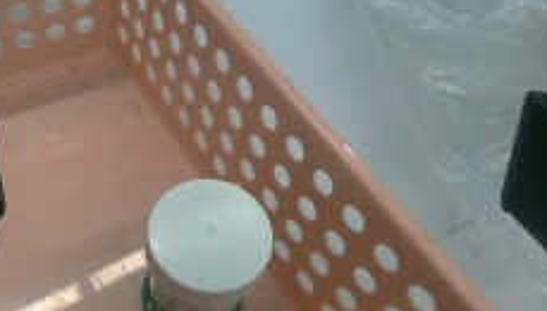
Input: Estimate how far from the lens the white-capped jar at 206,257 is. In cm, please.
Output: 15.7
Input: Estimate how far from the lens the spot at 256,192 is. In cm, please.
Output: 20.3
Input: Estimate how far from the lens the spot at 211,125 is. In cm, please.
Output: 21.2
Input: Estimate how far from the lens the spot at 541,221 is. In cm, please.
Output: 7.7
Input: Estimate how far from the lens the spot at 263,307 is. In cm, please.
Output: 20.8
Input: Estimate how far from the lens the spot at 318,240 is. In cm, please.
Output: 18.0
